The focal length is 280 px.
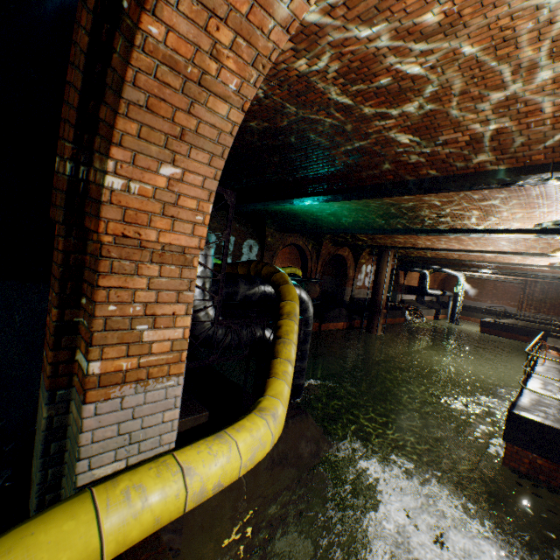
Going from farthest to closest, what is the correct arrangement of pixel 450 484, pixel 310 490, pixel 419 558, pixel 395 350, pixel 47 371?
pixel 395 350 → pixel 450 484 → pixel 419 558 → pixel 310 490 → pixel 47 371

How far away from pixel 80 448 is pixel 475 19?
4.48m

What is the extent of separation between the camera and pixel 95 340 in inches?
69.6

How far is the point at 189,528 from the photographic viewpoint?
247 centimetres

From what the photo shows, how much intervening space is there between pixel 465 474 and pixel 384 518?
4.82m

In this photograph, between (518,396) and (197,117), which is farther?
(518,396)

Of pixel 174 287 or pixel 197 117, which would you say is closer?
pixel 197 117

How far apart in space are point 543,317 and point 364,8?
1322 inches

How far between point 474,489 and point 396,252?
12748mm

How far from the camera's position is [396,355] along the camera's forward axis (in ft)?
84.8

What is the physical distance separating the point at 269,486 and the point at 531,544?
6.77m

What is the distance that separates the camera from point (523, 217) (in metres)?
7.44

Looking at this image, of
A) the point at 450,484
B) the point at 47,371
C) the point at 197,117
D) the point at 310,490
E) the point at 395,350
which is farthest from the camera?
the point at 395,350

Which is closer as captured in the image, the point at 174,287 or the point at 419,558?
the point at 174,287

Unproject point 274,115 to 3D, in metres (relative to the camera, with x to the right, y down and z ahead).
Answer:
(-0.09, -2.59, 4.42)

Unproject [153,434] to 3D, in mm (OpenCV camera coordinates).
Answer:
(-954, 1166, 2113)

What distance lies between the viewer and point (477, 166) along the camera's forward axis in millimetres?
4531

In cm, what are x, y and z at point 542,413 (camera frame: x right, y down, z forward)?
(585, 297, 623)

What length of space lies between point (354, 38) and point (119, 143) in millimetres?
2503

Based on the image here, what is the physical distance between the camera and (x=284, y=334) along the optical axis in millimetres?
4574

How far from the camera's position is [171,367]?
7.02 feet

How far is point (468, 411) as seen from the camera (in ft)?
59.8

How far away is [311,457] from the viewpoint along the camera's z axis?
12.0ft
